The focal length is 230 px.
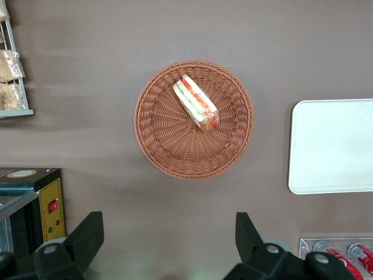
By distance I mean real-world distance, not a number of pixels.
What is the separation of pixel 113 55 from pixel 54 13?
170 millimetres

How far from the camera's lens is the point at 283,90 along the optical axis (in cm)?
60.4

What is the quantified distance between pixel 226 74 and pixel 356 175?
486 mm

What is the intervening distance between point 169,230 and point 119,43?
0.532 m

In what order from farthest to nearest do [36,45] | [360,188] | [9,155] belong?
1. [360,188]
2. [9,155]
3. [36,45]

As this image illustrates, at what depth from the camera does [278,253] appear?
100 mm

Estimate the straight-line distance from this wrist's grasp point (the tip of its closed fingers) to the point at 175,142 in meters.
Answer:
0.448

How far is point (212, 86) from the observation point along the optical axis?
22.91 inches

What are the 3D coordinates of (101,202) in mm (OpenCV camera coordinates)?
(-247, 169, 644)

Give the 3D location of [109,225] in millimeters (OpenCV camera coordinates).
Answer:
(-230, 240, 657)

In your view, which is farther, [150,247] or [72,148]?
[150,247]

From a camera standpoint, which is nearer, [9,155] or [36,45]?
[36,45]

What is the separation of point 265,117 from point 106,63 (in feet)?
1.449

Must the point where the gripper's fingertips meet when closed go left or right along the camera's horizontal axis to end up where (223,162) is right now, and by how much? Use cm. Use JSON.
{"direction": "right", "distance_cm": 10.4}

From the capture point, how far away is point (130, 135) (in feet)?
2.012

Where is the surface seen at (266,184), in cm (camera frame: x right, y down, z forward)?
(22.4, 12.0, 64.9)

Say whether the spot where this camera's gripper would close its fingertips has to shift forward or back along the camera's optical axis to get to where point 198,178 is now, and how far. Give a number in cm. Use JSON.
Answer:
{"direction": "forward", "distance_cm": 41.7}

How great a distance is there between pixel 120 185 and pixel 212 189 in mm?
261

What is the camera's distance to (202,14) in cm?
56.5

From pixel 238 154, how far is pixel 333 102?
30.4 centimetres

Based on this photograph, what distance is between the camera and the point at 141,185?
0.639 metres

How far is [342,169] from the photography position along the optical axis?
2.117 ft

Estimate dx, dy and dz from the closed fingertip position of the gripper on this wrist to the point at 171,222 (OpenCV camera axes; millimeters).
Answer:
(-38, 178, 497)

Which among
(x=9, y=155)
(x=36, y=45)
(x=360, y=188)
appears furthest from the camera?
(x=360, y=188)

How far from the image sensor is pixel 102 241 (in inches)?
5.85

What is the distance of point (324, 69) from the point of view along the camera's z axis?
0.597 meters

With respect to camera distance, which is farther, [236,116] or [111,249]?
[111,249]
